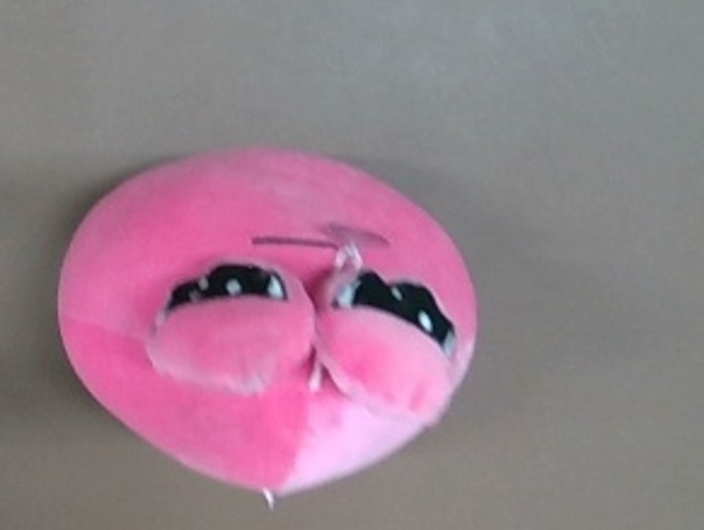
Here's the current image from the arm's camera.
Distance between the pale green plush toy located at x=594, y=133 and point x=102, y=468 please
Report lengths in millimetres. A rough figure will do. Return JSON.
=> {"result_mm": null}
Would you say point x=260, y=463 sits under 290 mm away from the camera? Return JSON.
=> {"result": false}
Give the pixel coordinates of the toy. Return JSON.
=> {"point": [262, 315]}
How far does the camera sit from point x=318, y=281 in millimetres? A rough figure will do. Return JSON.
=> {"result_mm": 349}
